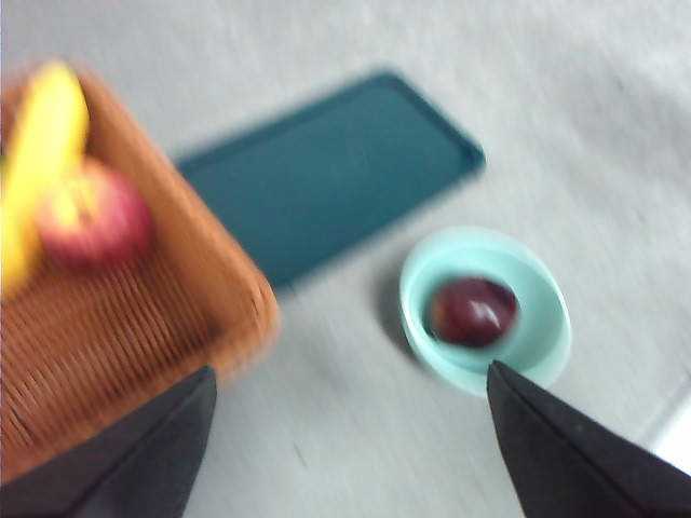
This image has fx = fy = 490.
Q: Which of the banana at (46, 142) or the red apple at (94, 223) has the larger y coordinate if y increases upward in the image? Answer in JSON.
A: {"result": "the banana"}
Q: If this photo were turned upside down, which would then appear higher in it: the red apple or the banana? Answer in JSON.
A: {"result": "the red apple"}
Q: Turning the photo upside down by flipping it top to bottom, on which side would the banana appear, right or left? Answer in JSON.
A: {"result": "left"}
